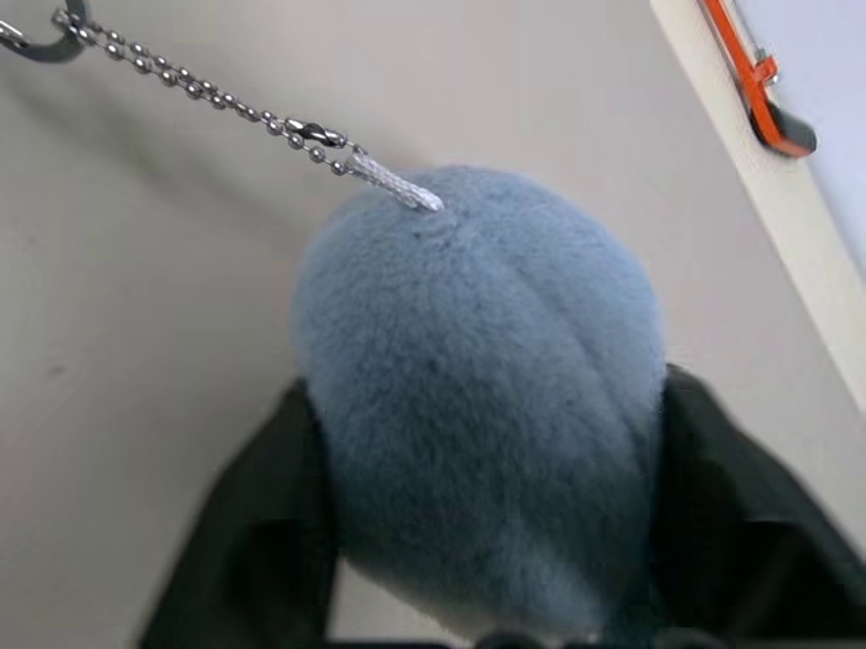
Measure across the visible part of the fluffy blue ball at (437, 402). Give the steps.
Actual size ≈ 4.8 cm
Edges: (313, 402), (659, 402)
Size in pixels = 659 - 313 = 346 px
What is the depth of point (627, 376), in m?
0.072
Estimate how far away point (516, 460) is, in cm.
6.5
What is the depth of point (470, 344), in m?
0.066
